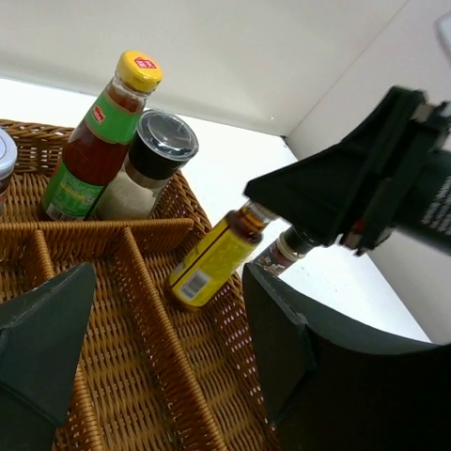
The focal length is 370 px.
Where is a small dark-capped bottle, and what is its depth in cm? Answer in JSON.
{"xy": [229, 243], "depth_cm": 31.3}
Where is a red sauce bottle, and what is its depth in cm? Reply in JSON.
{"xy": [96, 149], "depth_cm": 29.8}
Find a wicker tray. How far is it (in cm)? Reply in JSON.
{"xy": [167, 380], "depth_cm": 30.8}
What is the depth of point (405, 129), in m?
0.204
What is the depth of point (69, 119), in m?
0.507
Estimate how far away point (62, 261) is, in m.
0.351
